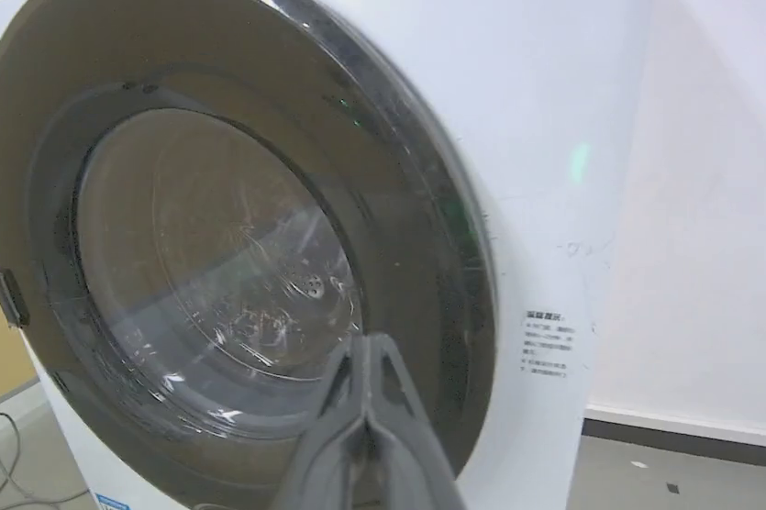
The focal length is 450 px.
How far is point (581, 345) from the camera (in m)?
0.28
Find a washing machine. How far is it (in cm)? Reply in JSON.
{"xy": [358, 227], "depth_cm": 26.8}
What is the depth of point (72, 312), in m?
0.45
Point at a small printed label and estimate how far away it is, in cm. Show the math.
Pixel: (549, 337)
Endpoints: (524, 341), (573, 346)
Size in pixels = sqrt((573 - 524)**2 + (346 - 341)**2) = 49 px
True size ~ 3.0 cm
Depth = focal length * true size / size in pixels = 450 * 3.0 / 49 = 27.6 cm
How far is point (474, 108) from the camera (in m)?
0.25
